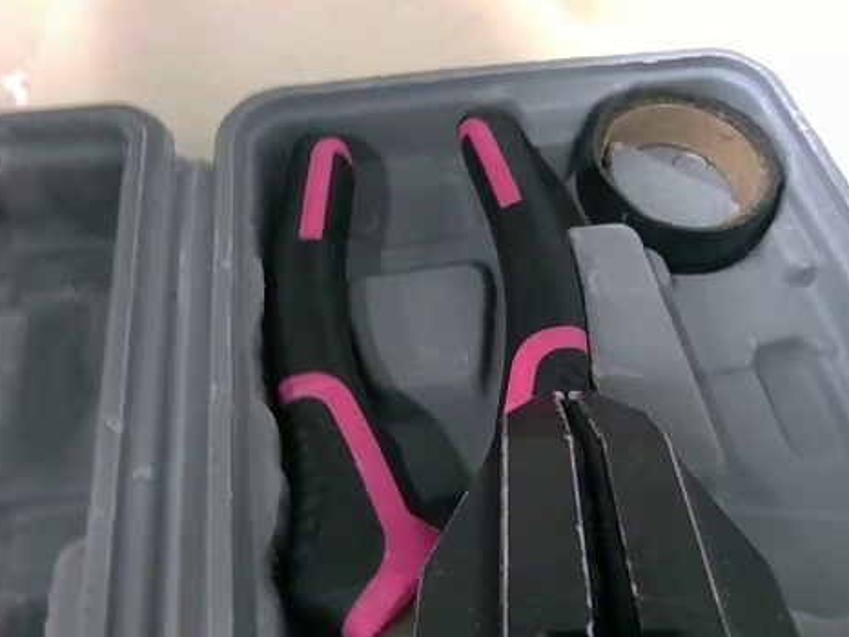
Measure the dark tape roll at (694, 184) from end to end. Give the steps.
Actual span ≈ 4.0 cm
Opposite edges: (590, 121), (766, 228)
Span in pixels = √((766 − 590)² + (228 − 121)²) = 206 px
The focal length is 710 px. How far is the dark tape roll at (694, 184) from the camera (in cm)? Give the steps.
Depth = focal length × actual span ÷ span in pixels = 710 × 4.0 ÷ 206 = 13.8 cm
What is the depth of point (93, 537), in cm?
9.5
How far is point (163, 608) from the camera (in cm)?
9.1
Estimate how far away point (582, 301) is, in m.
0.119
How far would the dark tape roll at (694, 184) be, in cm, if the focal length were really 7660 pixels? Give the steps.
Depth = focal length × actual span ÷ span in pixels = 7660 × 4.0 ÷ 206 = 148.7 cm
